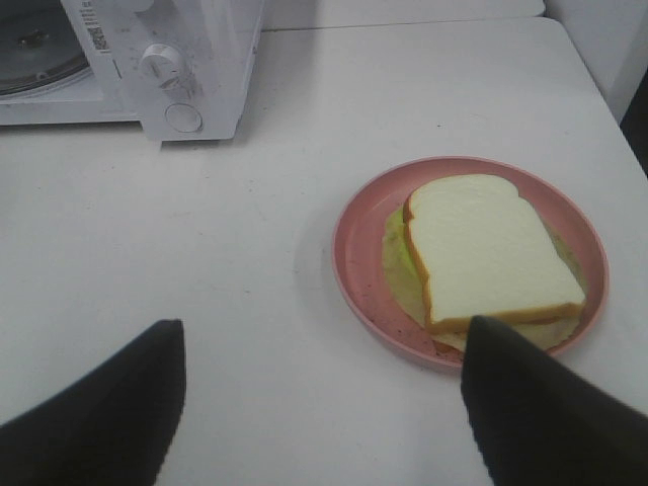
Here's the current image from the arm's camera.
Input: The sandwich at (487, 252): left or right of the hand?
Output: Right.
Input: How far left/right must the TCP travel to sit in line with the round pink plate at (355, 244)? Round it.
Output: Right: 3 cm.
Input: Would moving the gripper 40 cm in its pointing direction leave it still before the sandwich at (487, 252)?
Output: Nope.
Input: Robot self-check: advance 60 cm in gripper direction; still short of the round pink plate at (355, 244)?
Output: Nope.
